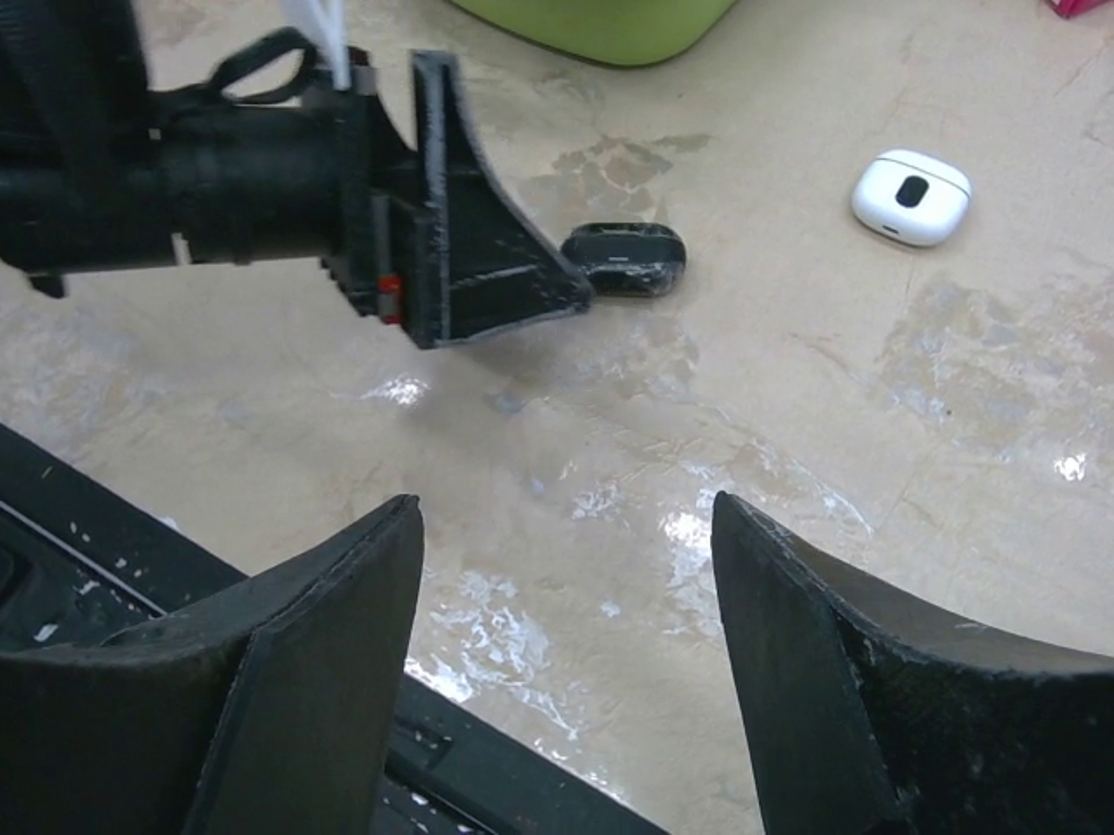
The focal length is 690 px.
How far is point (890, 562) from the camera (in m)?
0.308
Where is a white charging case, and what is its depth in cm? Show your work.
Location: (911, 199)
Edges: (864, 177), (961, 220)
Size in pixels = √((961 - 864)² + (220 - 177)²) = 106 px
Real size ≈ 5.2 cm
Distance = focal length · real size / size in pixels = 690 · 5.2 / 106 = 33.8 cm
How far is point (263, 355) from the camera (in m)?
0.395
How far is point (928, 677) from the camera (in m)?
0.059
